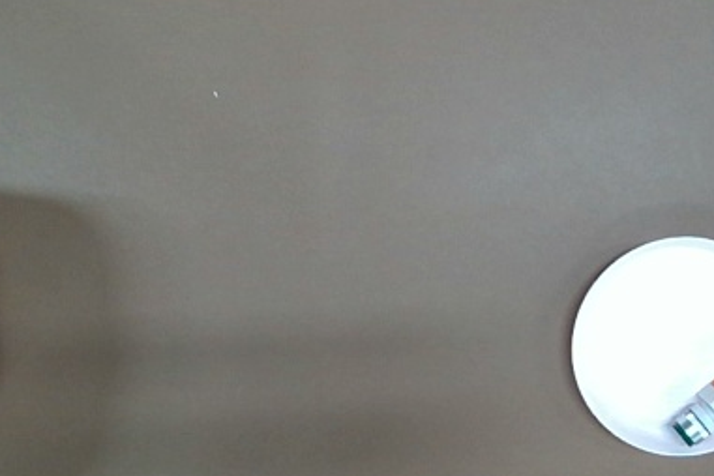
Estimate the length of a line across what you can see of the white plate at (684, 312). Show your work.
Physical span ≈ 18.2 cm
Edge pixels: (683, 238), (683, 454)
Span in the image = 454 − 238 = 216 px
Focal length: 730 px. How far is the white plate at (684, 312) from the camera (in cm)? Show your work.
Depth = focal length × physical span ÷ span in the image = 730 × 18.2 ÷ 216 = 61.5 cm
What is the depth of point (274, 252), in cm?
62.0
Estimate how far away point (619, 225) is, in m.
0.611
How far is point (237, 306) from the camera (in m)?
0.625
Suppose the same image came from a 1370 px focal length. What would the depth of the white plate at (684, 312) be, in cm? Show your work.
Depth = focal length × physical span ÷ span in the image = 1370 × 18.2 ÷ 216 = 115.4 cm
